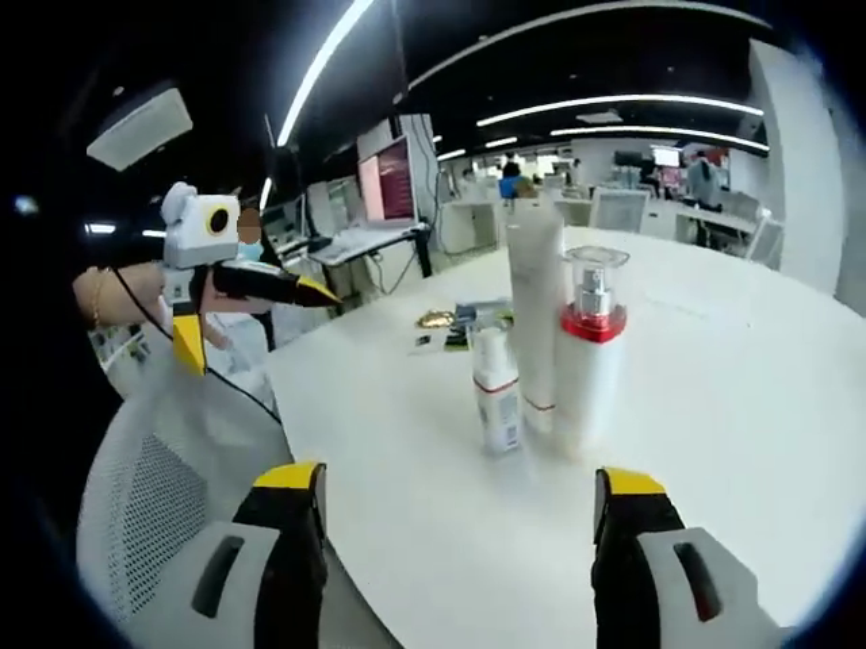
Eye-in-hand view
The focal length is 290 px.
* **width of the small bottle near x=494, y=368 in scene (cm):** 3.0
* **the small bottle near x=494, y=368 z-depth (cm):** 18.5
